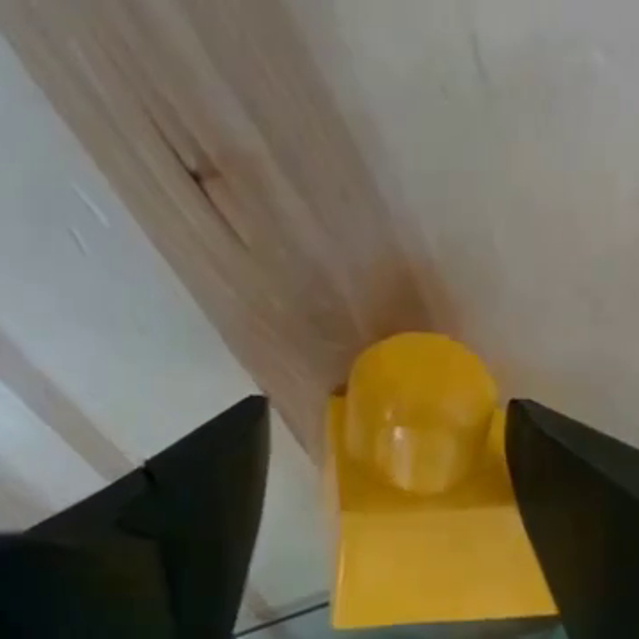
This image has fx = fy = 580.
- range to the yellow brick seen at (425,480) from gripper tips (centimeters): 1.3
